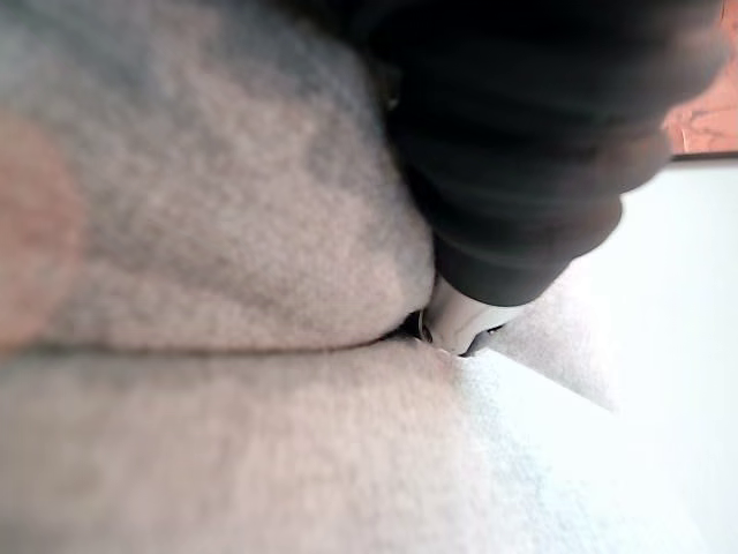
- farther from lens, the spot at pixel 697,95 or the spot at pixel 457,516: the spot at pixel 457,516
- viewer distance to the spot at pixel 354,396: 3.0 inches
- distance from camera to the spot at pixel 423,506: 2.9 inches
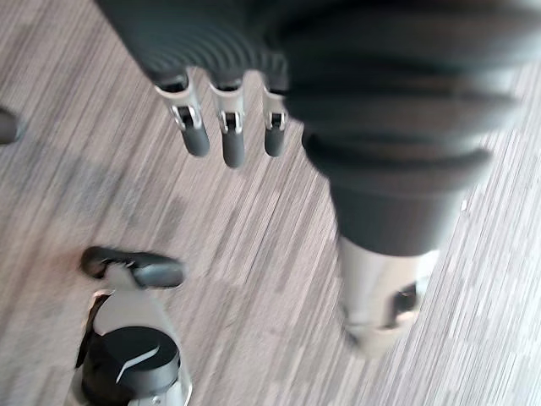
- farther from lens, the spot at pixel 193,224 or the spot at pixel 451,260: the spot at pixel 451,260
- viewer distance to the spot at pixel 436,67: 1.9 inches
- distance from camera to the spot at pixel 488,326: 49.3 inches
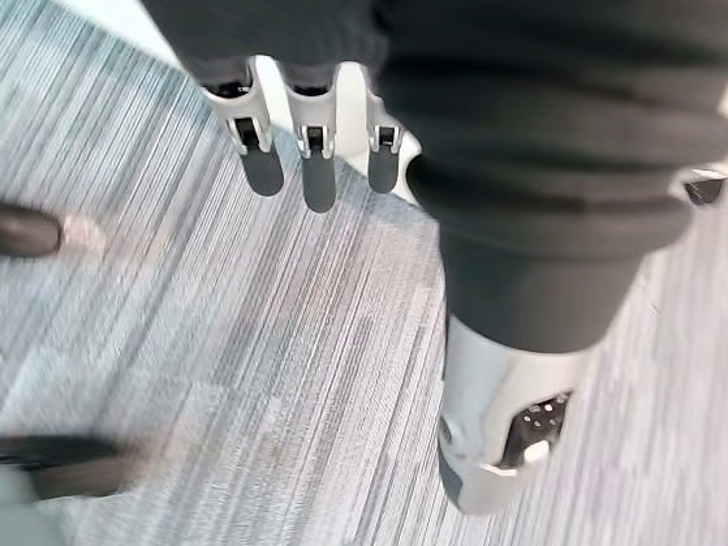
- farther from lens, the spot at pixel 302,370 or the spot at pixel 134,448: the spot at pixel 302,370
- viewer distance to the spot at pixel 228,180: 22.7 inches
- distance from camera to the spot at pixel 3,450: 18.1 inches
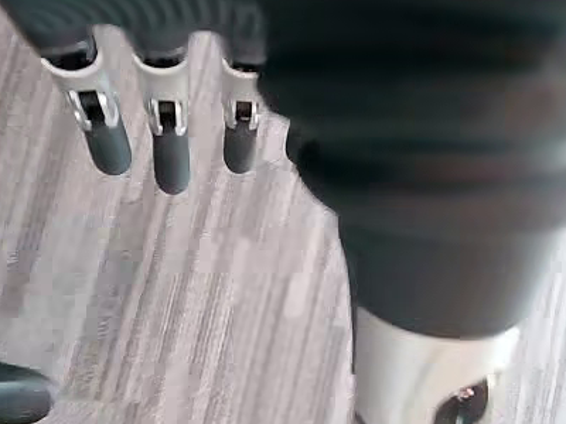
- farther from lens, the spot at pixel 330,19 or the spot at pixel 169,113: the spot at pixel 169,113
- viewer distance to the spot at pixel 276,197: 29.2 inches
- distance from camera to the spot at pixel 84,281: 22.5 inches
